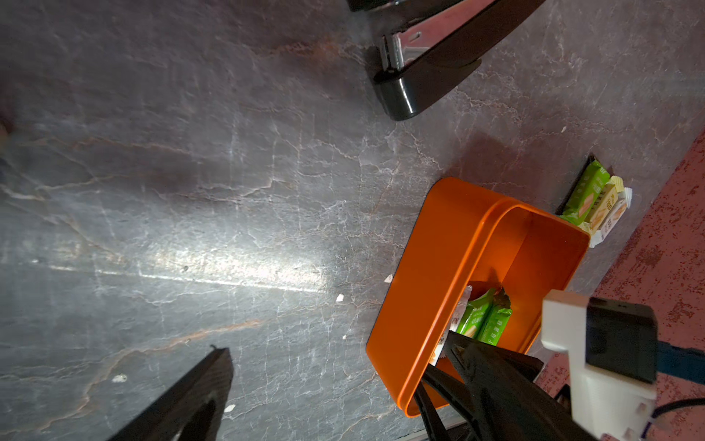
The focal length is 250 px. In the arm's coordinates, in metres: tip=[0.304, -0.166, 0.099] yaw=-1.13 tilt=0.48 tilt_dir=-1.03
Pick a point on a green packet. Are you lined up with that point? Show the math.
Green packet: pixel (596, 176)
Where the gripper would land: (289, 248)
Error right in the picture ≈ 0.380 m
Error up in the picture ≈ 0.002 m
Picture right, in the arm's axes = (cos(yaw), sin(yaw)) = (cos(-1.13), sin(-1.13)) = (0.427, -0.904)
Picture up, in the arm's axes = (-sin(yaw), cos(yaw)) = (0.904, 0.427)
Move = error right × picture right + error up × picture up = 0.380 × (0.427, -0.904) + 0.002 × (0.904, 0.427) = (0.164, -0.343) m
Goal = tip + move = (0.304, -0.166) + (0.164, -0.343) = (0.468, -0.509) m
Distance to move = √(0.164² + (-0.343)²) = 0.380 m
Lined up (within 0.02 m)? 0.380 ≥ 0.02, so no
